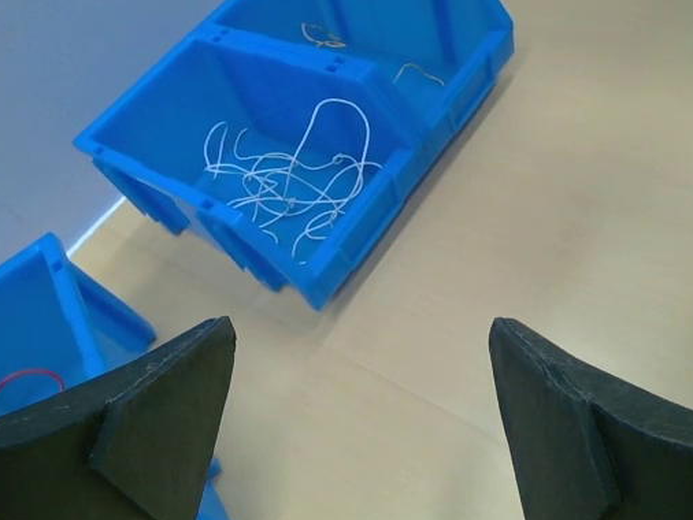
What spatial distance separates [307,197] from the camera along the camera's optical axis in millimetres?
487

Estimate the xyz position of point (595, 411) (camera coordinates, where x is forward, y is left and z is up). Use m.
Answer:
(0.079, -0.038, -0.023)

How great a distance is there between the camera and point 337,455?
0.356m

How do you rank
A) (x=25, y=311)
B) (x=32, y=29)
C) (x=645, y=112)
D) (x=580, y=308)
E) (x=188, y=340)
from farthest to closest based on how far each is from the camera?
(x=32, y=29)
(x=645, y=112)
(x=25, y=311)
(x=580, y=308)
(x=188, y=340)

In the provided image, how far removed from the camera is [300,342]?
41.1cm

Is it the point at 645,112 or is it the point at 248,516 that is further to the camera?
the point at 645,112

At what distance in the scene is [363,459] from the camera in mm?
349

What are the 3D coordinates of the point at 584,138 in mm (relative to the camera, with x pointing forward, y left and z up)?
(437, -199, 102)

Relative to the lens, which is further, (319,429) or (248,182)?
(248,182)

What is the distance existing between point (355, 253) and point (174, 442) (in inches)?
11.69

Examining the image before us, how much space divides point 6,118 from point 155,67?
13.0cm

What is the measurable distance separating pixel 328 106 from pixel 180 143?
0.158 m

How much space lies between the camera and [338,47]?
1.957ft

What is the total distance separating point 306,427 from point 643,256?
26.7 centimetres

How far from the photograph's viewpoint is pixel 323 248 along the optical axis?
383 millimetres

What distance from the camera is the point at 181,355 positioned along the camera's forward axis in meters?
0.115

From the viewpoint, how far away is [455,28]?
0.490m

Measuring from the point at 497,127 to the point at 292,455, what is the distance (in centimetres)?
32.2

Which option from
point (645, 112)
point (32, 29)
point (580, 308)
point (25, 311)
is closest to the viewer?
point (580, 308)

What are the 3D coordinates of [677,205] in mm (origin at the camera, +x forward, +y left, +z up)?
(379, -244, 40)

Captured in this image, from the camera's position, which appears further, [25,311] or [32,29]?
[32,29]

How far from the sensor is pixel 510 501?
30.9 cm

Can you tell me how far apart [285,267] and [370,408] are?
11.3cm
